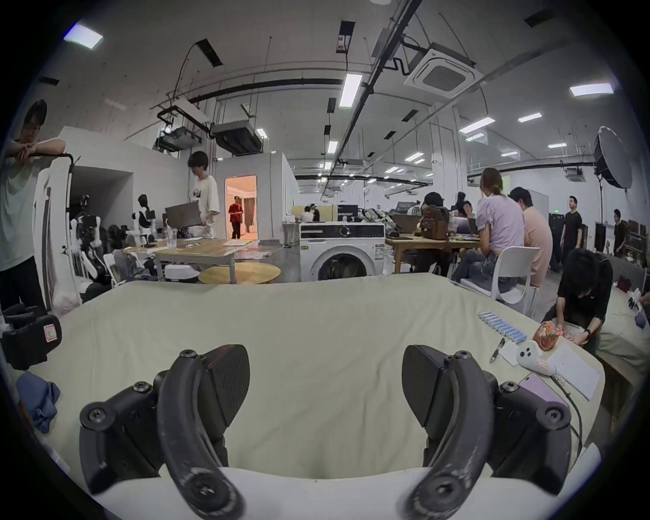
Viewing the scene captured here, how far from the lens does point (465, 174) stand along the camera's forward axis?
16.430ft

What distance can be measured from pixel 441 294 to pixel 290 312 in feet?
2.08

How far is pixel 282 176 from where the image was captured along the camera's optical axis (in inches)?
222.32

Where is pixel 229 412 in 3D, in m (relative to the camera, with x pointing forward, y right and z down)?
(0.076, -0.053, 0.085)

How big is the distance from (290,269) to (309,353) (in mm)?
3031

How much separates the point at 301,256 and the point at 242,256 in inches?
136.78

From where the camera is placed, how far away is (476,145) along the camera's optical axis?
197.51 inches

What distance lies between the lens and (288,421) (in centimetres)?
23.5

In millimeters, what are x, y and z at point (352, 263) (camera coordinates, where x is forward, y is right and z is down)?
(1337, 192, 21)

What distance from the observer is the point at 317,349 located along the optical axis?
438 millimetres

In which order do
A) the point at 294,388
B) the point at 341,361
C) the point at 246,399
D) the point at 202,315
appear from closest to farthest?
the point at 246,399, the point at 294,388, the point at 341,361, the point at 202,315

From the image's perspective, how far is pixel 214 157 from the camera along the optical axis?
200.45 inches

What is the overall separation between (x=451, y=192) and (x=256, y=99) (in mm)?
7087

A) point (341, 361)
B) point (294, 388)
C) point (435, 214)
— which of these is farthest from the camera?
point (435, 214)

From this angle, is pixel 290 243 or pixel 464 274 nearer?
pixel 464 274

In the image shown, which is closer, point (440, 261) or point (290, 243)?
point (440, 261)

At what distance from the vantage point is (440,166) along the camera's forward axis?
521.1 cm

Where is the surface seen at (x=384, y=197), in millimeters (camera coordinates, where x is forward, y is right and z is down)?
(7592, 2492, -2621)

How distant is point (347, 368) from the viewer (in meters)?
0.37

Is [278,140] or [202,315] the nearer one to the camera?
[202,315]

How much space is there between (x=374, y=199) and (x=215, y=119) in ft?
21.71

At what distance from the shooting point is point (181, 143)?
3815 mm

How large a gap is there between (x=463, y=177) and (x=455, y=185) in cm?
48.0
